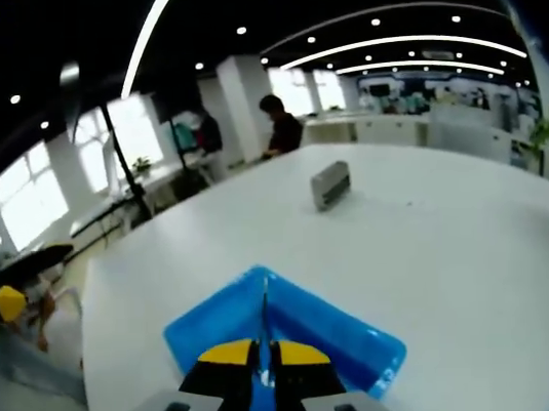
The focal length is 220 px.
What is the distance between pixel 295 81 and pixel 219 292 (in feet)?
19.447

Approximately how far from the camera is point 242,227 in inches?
17.29

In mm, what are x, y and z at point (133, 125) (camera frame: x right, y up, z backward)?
(-2565, 1600, -3260)

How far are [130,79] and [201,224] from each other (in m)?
3.343

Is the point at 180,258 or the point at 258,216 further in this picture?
the point at 258,216

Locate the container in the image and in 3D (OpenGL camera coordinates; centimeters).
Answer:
(342, 342), at (5.8, -11.1, -14.7)

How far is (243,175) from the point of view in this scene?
0.857m

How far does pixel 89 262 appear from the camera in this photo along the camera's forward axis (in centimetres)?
48.8

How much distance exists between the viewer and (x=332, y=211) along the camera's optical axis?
407mm

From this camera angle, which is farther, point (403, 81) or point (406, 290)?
point (403, 81)

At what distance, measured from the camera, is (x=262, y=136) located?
3789mm

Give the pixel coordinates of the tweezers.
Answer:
(265, 316)

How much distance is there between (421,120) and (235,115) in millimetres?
3128

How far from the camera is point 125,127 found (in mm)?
3163

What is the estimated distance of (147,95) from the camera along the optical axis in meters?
3.282

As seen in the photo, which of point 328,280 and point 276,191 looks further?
point 276,191

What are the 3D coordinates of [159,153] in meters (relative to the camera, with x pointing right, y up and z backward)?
(-2.162, 1.066, -3.672)

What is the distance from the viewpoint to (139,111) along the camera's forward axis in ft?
10.691

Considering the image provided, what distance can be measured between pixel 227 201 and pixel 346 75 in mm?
7155
